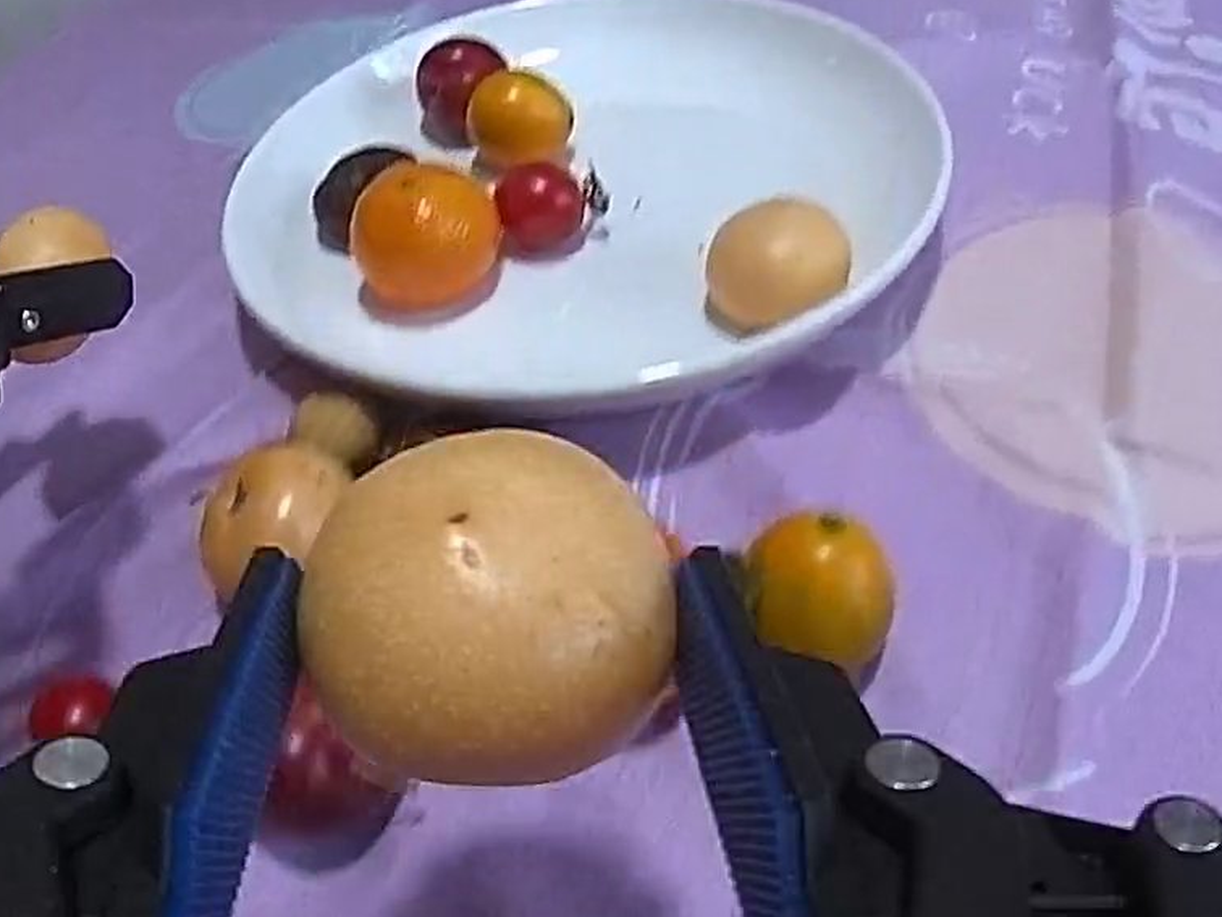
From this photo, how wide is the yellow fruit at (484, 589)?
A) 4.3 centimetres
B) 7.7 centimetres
A
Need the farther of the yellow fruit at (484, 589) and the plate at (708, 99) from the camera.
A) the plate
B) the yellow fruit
A
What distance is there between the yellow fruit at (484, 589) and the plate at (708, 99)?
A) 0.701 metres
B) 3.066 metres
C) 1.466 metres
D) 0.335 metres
D
